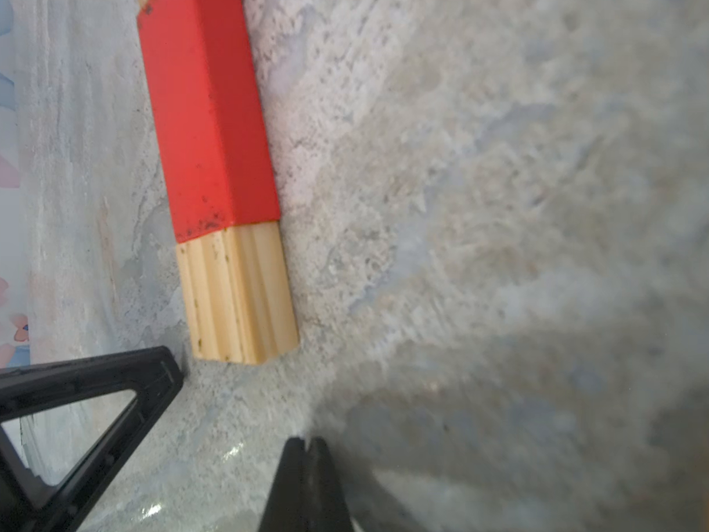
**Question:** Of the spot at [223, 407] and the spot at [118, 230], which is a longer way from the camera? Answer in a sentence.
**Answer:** When the spot at [223, 407] and the spot at [118, 230] are compared by camera distance, the farther is the spot at [118, 230].

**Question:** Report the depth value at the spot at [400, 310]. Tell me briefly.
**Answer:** The depth of the spot at [400, 310] is 0.079 metres.

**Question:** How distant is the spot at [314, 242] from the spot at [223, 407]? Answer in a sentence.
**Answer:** The distance separating the spot at [223, 407] and the spot at [314, 242] is roughly 0.069 metres.

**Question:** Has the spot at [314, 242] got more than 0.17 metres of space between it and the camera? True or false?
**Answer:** false

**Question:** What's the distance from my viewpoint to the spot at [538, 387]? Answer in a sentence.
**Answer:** The spot at [538, 387] appears at a camera distance of 0.066 metres.

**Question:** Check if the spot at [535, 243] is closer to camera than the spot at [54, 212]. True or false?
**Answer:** true

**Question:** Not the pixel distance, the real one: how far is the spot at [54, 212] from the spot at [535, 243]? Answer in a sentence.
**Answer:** The 3D distance between the spot at [54, 212] and the spot at [535, 243] comes to 0.278 metres.

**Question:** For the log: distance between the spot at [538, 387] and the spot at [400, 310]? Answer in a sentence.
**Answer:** The straight-line distance between the spot at [538, 387] and the spot at [400, 310] is 0.025 metres.

